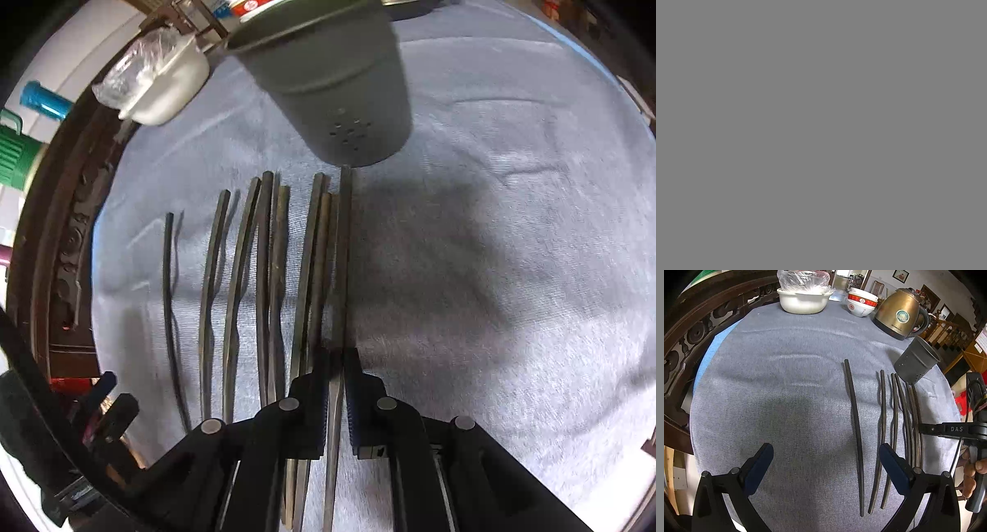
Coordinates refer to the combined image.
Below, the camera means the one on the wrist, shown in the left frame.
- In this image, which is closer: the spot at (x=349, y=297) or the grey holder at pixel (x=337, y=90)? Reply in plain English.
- Depth-wise, of the spot at (x=349, y=297) and the grey holder at pixel (x=337, y=90), the nearer is the grey holder at pixel (x=337, y=90).
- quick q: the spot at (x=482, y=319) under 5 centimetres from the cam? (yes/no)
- No
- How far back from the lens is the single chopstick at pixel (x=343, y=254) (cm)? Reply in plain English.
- From where the picture was taken, the single chopstick at pixel (x=343, y=254) is about 13.5 centimetres away.
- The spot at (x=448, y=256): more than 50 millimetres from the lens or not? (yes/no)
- Yes
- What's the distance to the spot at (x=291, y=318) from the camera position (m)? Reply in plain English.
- Relative to the camera, the spot at (x=291, y=318) sits at a depth of 0.141 metres.
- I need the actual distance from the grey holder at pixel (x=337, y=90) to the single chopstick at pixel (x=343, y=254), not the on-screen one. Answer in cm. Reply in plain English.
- The distance of the grey holder at pixel (x=337, y=90) from the single chopstick at pixel (x=343, y=254) is about 8.4 centimetres.
